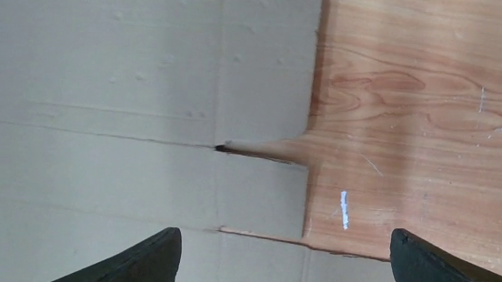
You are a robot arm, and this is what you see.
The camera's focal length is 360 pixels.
<question>Which way should the end effector shift to line up with the white strip at x=343, y=194, left or right?</question>
<answer>right</answer>
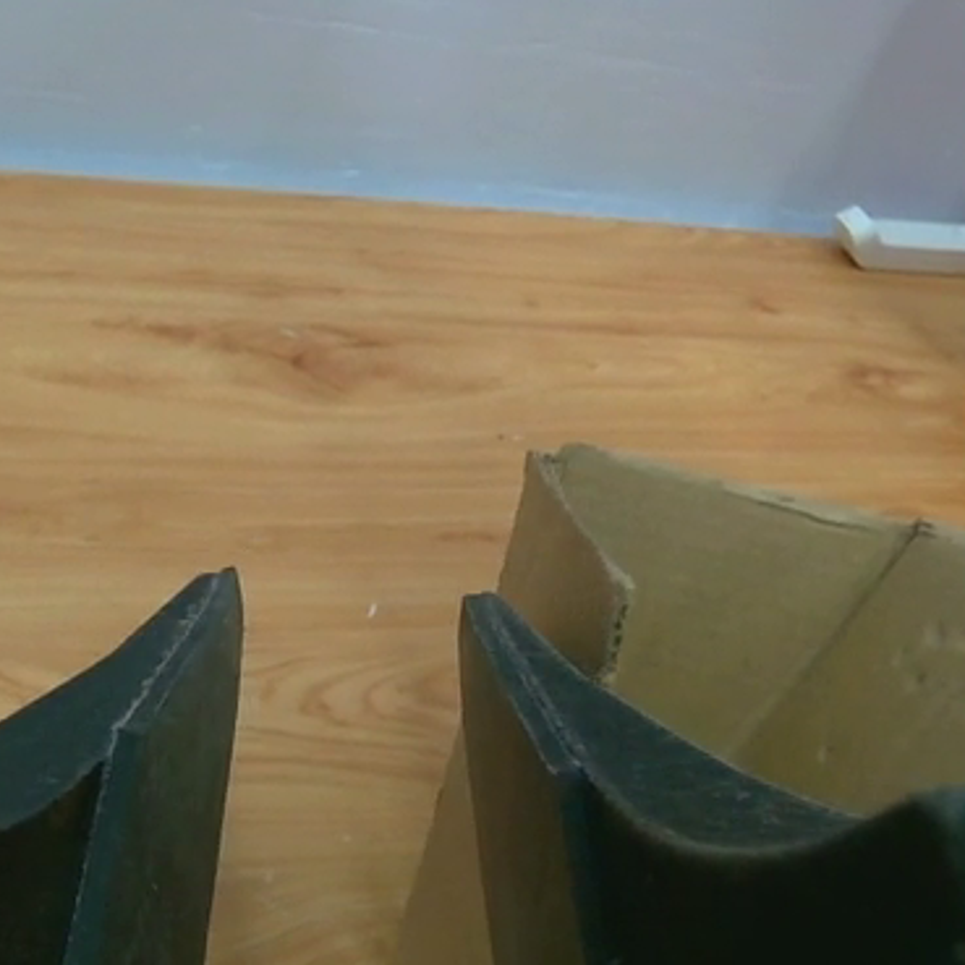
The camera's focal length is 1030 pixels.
<question>Which way should the end effector shift to line up with the tan box at x=861, y=657, left or right?</question>
<answer>right</answer>
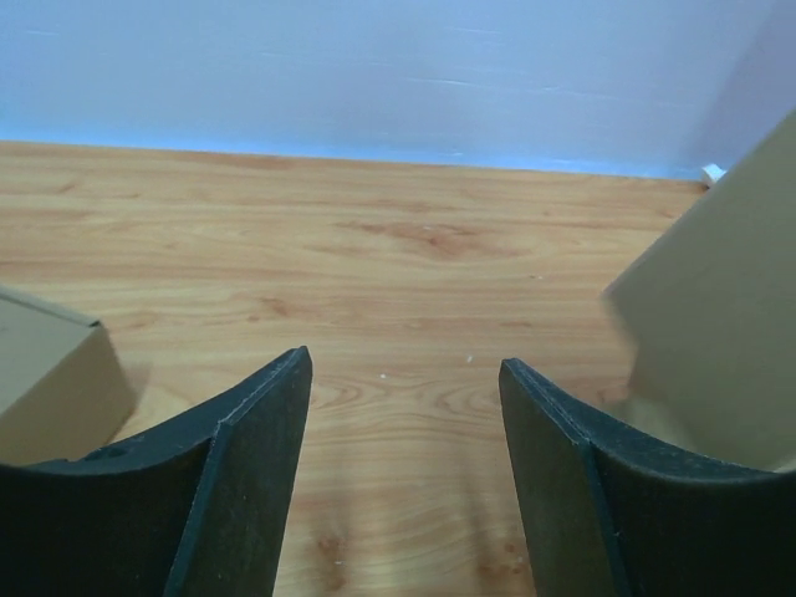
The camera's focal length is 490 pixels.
<question>Which way should the end effector shift to line up with the tan box at x=67, y=398, left or right?</question>
<answer>left</answer>
